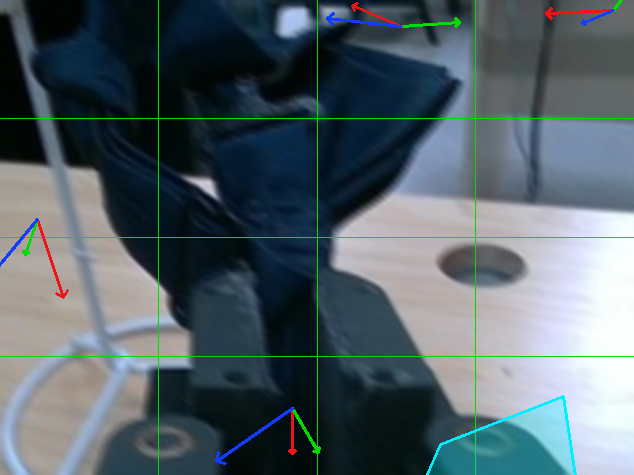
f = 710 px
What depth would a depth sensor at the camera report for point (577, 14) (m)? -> 1.37
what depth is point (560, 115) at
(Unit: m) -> 1.47
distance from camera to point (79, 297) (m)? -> 0.43
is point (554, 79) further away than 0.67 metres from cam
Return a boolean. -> True
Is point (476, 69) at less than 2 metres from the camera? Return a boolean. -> True
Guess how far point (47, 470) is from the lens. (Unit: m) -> 0.30
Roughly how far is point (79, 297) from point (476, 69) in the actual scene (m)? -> 1.22
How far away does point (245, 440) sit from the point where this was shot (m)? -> 0.07
